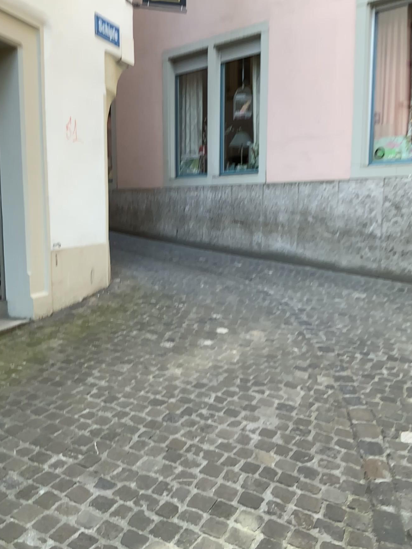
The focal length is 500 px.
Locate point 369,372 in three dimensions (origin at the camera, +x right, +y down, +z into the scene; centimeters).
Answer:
(107, 64, 330)

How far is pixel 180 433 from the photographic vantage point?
8.31ft

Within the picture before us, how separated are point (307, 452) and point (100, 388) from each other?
4.27ft

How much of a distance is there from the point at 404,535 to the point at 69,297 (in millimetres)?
3696

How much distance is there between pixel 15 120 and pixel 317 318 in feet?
10.3

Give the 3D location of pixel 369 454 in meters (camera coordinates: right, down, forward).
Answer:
(0.76, 0.84, 2.36)

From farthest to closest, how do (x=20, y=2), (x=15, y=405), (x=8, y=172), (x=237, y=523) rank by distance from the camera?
(x=8, y=172) > (x=20, y=2) > (x=15, y=405) > (x=237, y=523)

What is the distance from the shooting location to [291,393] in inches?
118

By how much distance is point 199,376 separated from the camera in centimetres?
320

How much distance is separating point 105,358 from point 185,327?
867 millimetres

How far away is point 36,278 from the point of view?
447cm

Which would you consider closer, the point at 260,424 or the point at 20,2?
the point at 260,424

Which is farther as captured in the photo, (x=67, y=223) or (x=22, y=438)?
(x=67, y=223)

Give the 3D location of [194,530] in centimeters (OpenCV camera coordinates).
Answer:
(-4, 95, 187)

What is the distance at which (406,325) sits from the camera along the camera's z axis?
13.9 ft

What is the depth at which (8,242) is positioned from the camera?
4403 millimetres

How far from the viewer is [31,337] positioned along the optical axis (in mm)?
3949

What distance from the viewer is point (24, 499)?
204cm

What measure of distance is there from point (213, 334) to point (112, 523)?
2200 millimetres

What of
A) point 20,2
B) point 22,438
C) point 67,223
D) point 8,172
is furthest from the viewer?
point 67,223

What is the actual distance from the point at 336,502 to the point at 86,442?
46.7 inches

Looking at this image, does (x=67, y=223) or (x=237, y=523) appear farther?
(x=67, y=223)

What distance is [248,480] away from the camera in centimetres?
216
